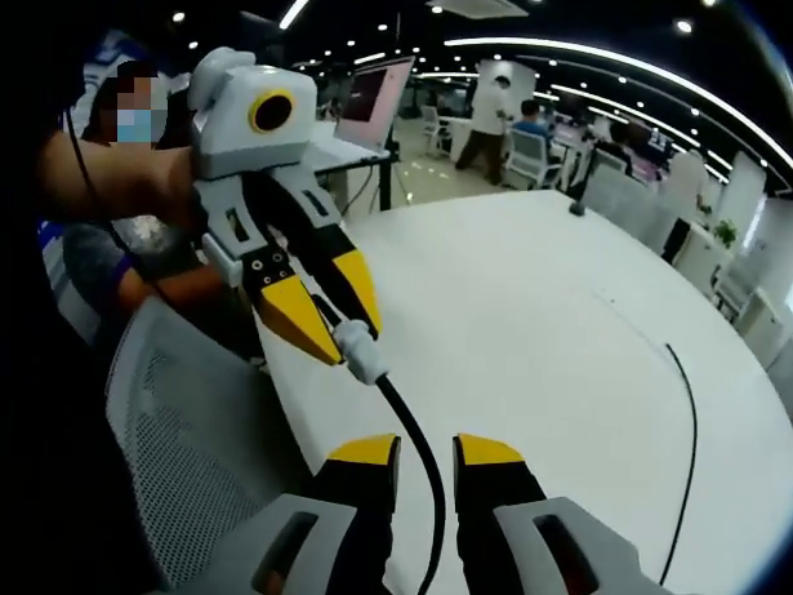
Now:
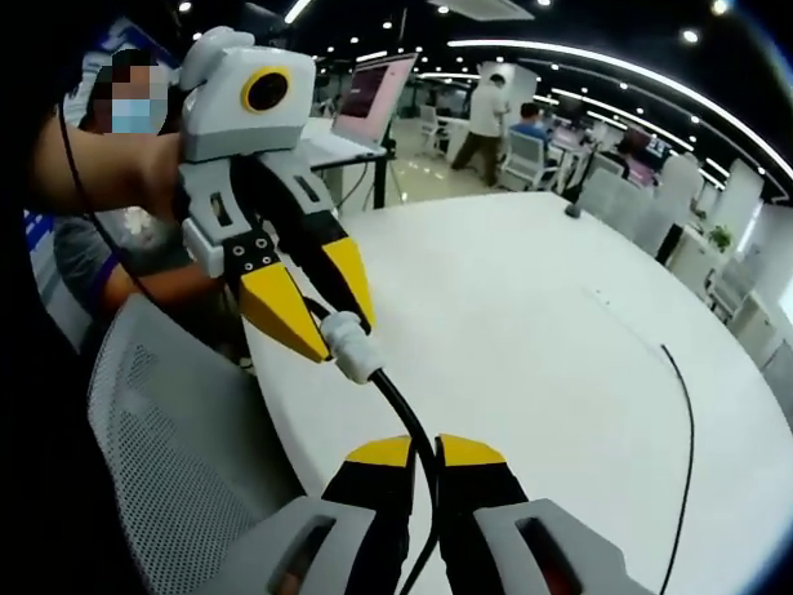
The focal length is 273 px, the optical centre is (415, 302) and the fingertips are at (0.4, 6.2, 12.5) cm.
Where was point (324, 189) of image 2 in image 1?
[331, 202]
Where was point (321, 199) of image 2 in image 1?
[329, 213]
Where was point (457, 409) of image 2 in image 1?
[465, 407]
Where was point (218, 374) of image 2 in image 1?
[231, 373]
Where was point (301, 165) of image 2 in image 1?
[308, 177]
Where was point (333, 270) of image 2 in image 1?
[343, 281]
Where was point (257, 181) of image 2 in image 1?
[268, 196]
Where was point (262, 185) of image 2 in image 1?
[273, 199]
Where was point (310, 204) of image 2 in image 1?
[319, 218]
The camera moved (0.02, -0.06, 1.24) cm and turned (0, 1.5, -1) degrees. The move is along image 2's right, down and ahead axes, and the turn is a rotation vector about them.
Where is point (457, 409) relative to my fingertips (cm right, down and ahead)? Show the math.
Same point in image 1: (465, 407)
Lens distortion: small
With the camera's turn undone = (465, 407) rotated by (0, -1.5, 1) degrees = (456, 407)
Parallax in y = 407 − 409 = -2 px, too small to triangulate
Depth ≈ 28.5 cm
Right of the camera ≈ 4.6 cm
Down from the camera ≈ 11.9 cm
Offset = (right, down, depth) − fingertips = (4.6, 11.9, 28.5) − (0.4, 6.2, 12.5) = (4.2, 5.7, 16.0) cm
Is that point where the fingertips would close? no
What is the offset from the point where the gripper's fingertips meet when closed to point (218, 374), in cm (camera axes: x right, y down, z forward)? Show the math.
Same point in image 1: (231, 373)
Lens distortion: too large to triangulate
Depth ≈ 24.7 cm
Right of the camera ≈ -22.8 cm
Down from the camera ≈ 8.3 cm
Offset = (right, down, depth) − fingertips = (-22.8, 8.3, 24.7) − (0.4, 6.2, 12.5) = (-23.2, 2.1, 12.2) cm
Is that point where the fingertips would close? no
